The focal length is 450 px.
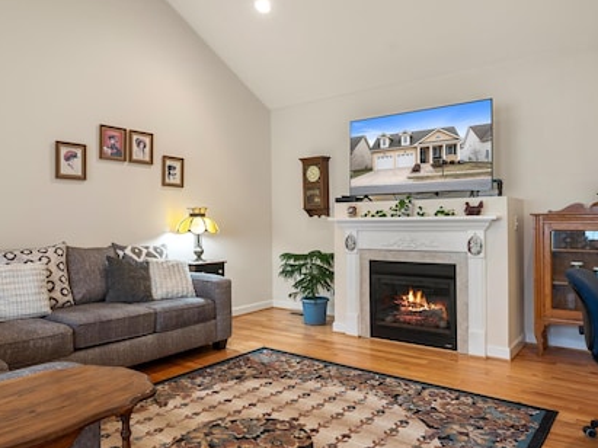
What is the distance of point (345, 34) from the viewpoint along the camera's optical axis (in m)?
4.54

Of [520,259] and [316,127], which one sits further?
[316,127]

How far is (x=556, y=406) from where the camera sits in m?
2.87

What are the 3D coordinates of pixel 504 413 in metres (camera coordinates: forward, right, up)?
(2.74, 1.20, -1.11)

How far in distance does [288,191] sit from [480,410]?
12.0 ft

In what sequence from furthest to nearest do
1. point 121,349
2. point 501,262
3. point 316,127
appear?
point 316,127 > point 501,262 > point 121,349

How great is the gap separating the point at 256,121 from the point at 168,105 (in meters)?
1.39

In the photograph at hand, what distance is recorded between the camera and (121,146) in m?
4.26

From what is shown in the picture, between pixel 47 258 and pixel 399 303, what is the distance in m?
3.14

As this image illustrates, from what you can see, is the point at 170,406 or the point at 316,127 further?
the point at 316,127

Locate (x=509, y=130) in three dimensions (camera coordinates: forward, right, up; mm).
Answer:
(4316, 1953, 876)

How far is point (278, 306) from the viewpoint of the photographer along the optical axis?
5.98 metres

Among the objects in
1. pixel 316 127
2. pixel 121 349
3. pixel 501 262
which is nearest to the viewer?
pixel 121 349

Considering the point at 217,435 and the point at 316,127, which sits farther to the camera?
the point at 316,127

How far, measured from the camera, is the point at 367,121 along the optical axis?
478cm

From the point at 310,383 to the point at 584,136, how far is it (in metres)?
3.11

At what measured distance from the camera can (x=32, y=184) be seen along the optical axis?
363 centimetres

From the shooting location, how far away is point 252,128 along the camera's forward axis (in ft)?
18.9

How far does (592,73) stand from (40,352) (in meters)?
4.75

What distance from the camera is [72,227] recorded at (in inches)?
153

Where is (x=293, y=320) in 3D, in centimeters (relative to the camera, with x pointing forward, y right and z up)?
(521, -8, -111)

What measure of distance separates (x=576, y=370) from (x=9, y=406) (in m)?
3.78

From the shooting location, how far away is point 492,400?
2.93 m
